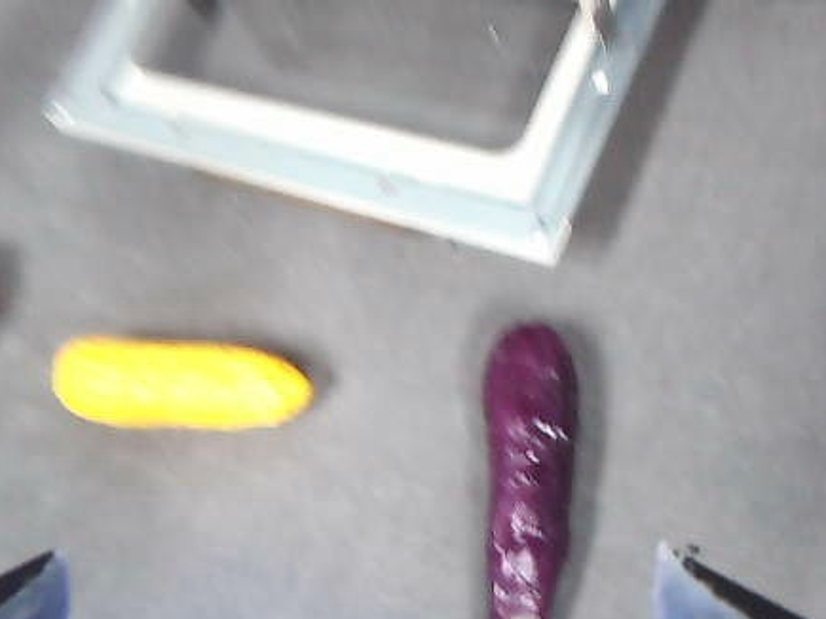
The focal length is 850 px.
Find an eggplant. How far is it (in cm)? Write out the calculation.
Pixel: (528, 496)
Endpoints: (488, 521), (569, 521)
Apparent size = 569 − 488 = 81 px
Actual size ≈ 3.5 cm
Distance = focal length × actual size ÷ apparent size = 850 × 3.5 ÷ 81 = 36.7 cm
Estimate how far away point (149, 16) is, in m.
0.492
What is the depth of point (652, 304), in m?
0.394
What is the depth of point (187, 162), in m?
0.439
